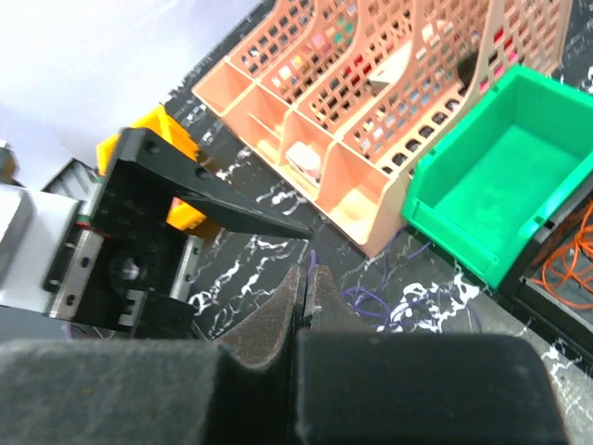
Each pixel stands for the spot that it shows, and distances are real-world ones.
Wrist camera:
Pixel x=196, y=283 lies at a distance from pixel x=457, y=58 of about 16.6 in.
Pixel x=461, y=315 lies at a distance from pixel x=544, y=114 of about 8.5 in.
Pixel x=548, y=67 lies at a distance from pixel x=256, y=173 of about 15.1 in.
